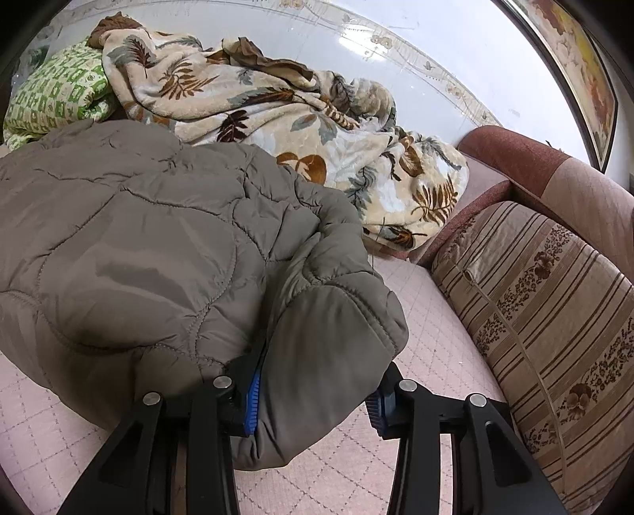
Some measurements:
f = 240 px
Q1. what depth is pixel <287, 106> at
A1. 39.1 centimeters

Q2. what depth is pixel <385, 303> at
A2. 10.1 centimeters

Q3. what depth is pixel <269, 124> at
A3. 38.3 centimeters

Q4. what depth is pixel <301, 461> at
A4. 14.9 centimeters

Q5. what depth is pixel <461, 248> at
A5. 51.4 centimeters

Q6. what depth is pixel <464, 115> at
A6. 61.0 centimeters

